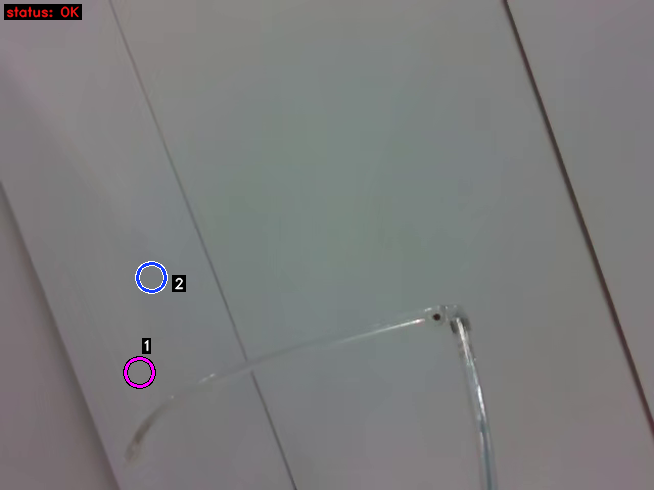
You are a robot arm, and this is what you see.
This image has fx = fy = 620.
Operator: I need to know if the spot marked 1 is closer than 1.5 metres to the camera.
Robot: yes
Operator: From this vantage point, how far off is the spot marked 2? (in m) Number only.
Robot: 0.735
